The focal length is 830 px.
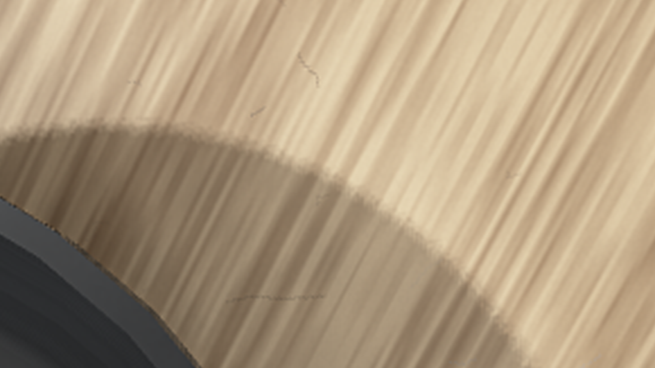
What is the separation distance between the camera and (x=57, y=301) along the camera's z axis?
0.107 meters

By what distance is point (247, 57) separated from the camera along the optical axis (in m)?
0.117

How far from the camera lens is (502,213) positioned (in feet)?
0.378

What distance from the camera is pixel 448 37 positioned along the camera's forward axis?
114 millimetres

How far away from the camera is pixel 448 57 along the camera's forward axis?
0.114 m

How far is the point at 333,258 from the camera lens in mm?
119
